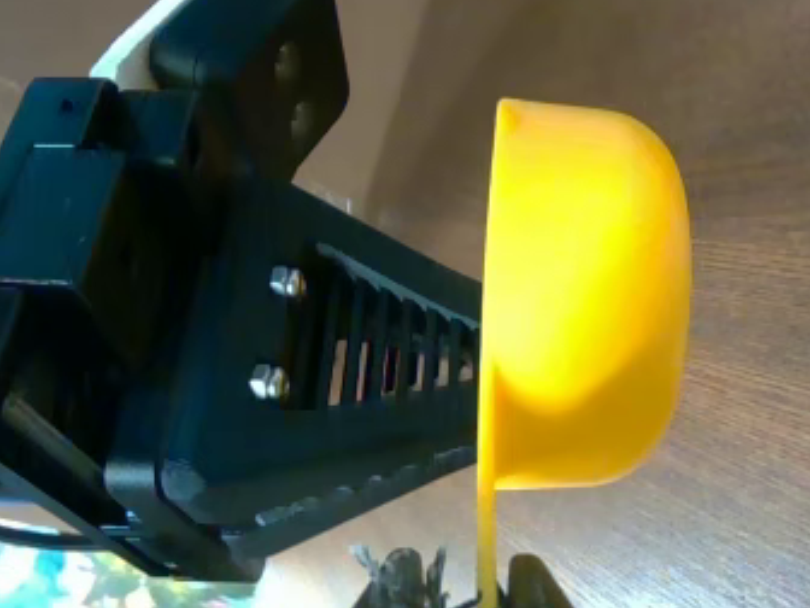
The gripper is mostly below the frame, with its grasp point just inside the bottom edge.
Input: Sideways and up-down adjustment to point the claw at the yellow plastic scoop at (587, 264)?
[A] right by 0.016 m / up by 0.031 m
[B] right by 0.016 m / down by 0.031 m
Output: A
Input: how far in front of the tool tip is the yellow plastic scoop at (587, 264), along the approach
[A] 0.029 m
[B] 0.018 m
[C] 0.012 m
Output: A
